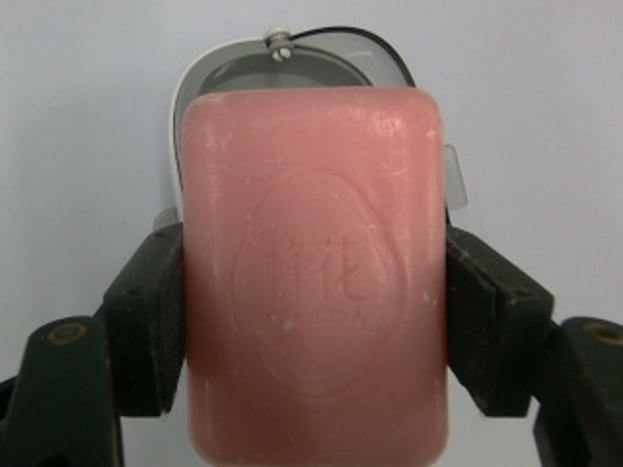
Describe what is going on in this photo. A pink bar that looks like soap, with faint characters pressed into its face, is held between dark gripper fingers. Behind it is a grey and white object with a small metal fitting and a thin black cord. The background is a plain, pale surface.
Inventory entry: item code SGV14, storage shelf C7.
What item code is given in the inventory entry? SGV14
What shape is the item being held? A rectangle with rounded corners
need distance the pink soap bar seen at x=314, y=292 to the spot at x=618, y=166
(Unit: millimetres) About 208 mm.
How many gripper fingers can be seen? Two
